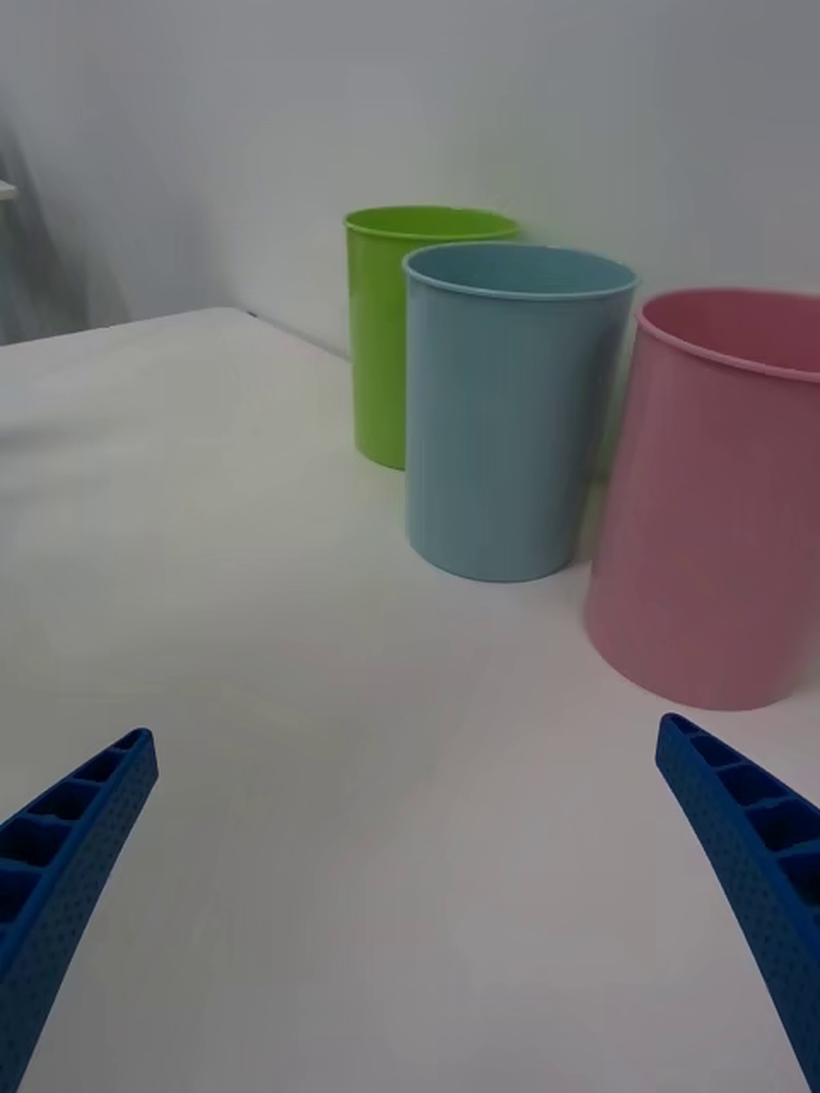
[request] What's the 3D distance the light blue bin at (509, 419) to the pink bin at (720, 514) (cm)?
[reply] 15.5 cm.
[request] How wide is the light blue bin at (509, 419) from the gripper's point of view (cm)?
[reply] 14.6 cm.
[request] What's your best estimate of how long the light blue bin at (509, 419) is (cm)?
[reply] 26.9 cm.
[request] I'd like the distance from the camera to the light blue bin at (509, 419). [cm]
[reply] 45.6 cm.
